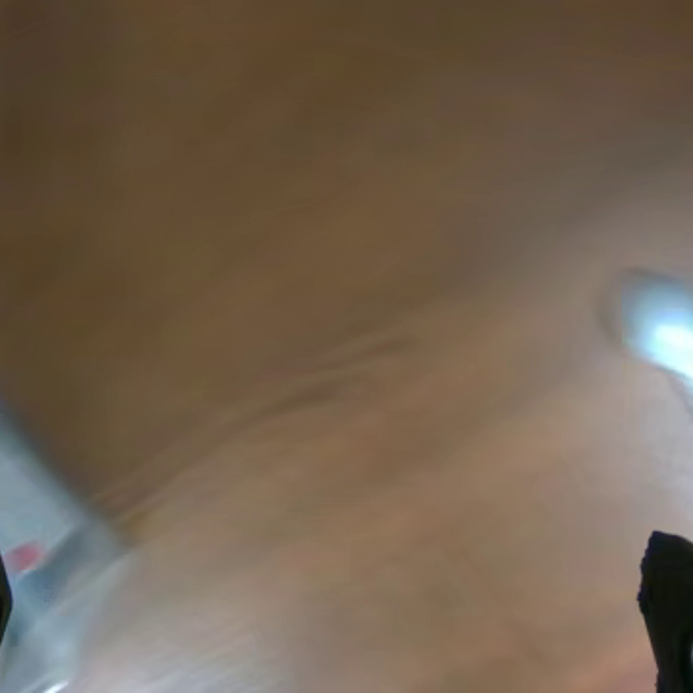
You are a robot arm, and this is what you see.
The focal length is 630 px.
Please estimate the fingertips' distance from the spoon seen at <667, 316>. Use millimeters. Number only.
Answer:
279
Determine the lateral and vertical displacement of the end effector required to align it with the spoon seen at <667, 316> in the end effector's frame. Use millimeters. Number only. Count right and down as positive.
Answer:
175, 43
